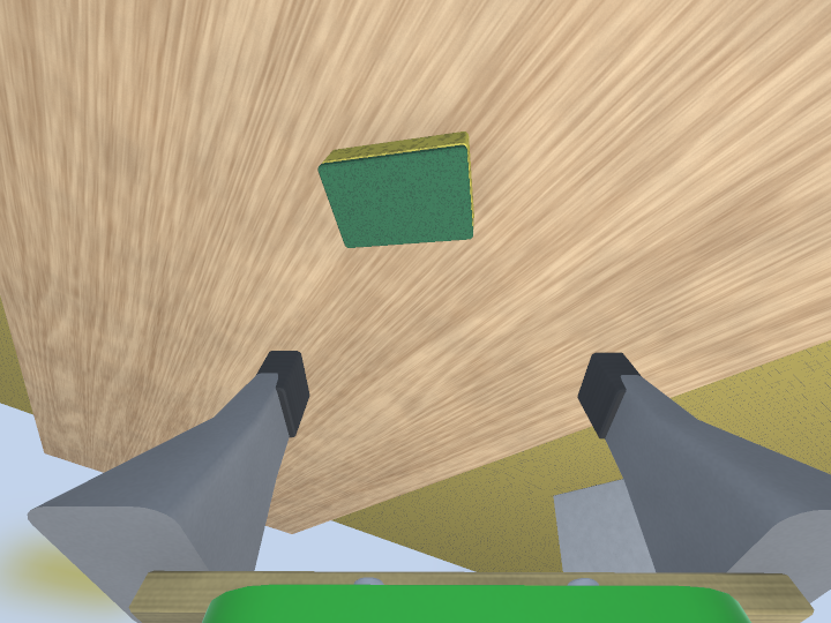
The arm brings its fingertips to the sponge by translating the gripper 18 millimetres to the left, 27 millimetres up and 139 millimetres forward.
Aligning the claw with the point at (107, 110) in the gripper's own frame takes 221 millimetres to the left and 69 millimetres up.
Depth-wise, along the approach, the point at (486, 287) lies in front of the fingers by 180 millimetres.
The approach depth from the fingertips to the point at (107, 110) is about 192 millimetres.
